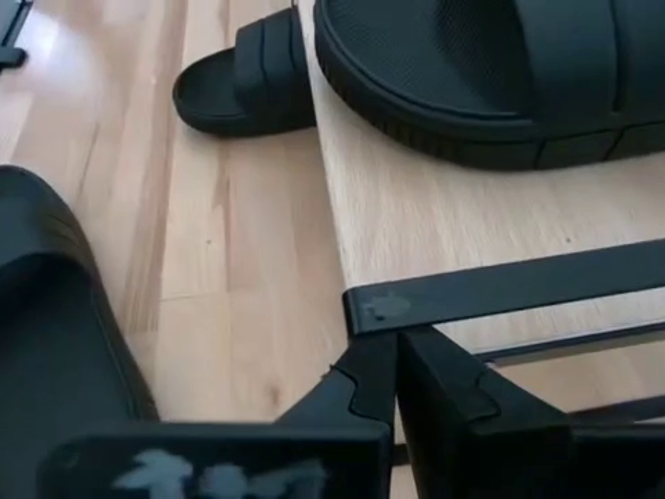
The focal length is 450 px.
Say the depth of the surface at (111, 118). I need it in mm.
About 407 mm from the camera.
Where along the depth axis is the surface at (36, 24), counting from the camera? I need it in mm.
499 mm or so.
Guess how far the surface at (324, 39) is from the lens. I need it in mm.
157 mm from the camera.
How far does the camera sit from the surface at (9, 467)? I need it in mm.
Looks like 221 mm.
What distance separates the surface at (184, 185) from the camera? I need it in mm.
Roughly 358 mm.
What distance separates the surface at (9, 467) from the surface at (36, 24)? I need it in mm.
Roughly 481 mm.
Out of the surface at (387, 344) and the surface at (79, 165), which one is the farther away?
The surface at (79, 165) lies farther out.
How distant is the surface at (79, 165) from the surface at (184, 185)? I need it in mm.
About 97 mm apart.
